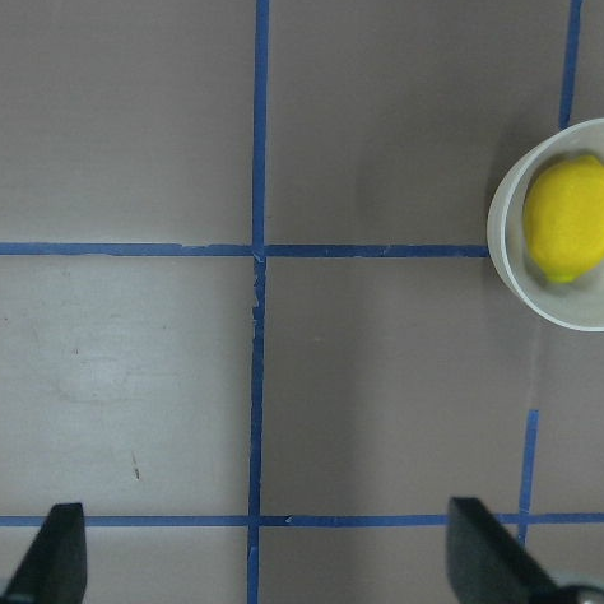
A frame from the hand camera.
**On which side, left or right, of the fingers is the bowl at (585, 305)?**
Right

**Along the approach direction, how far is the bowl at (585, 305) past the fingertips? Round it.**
Approx. 31 centimetres

